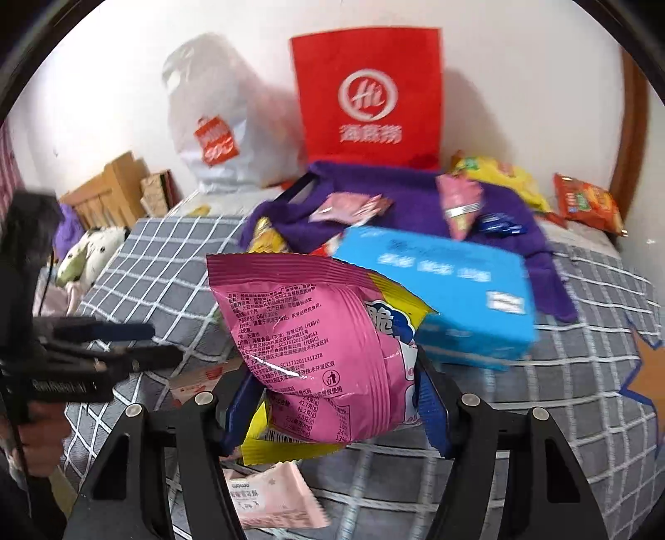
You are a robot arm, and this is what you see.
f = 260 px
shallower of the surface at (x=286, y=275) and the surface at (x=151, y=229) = surface at (x=286, y=275)
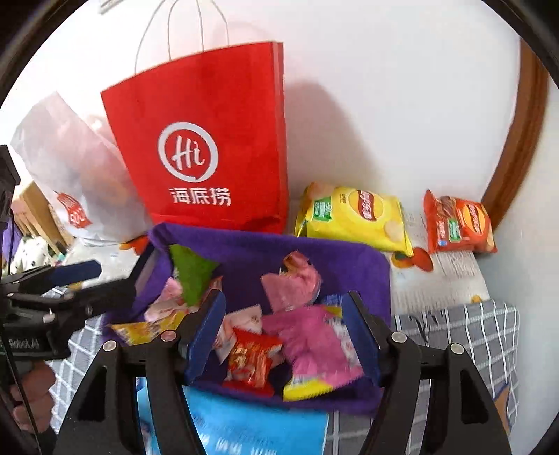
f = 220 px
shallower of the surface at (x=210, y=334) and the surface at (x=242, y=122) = surface at (x=210, y=334)
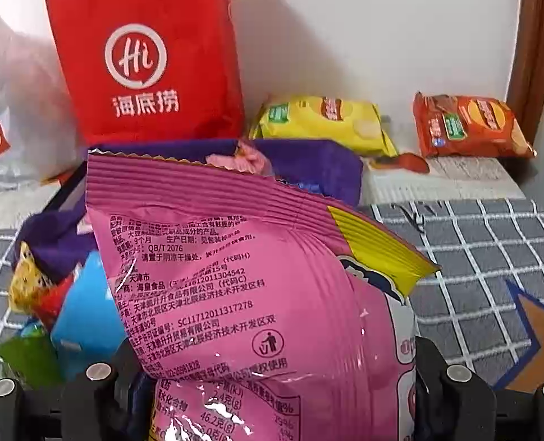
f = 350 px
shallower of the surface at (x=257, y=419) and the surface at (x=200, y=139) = surface at (x=257, y=419)
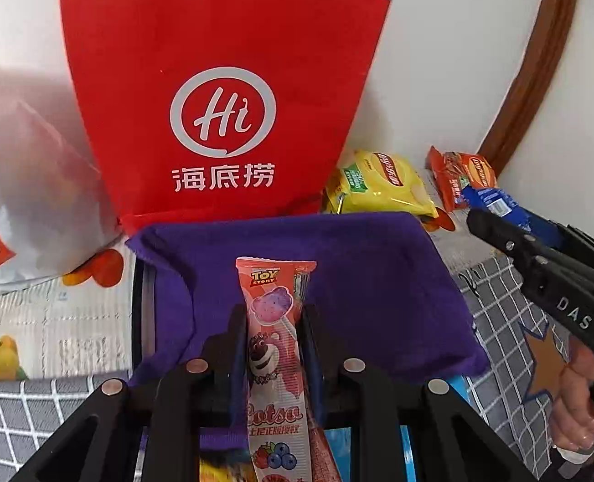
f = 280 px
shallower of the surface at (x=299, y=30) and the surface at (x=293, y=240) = surface at (x=299, y=30)
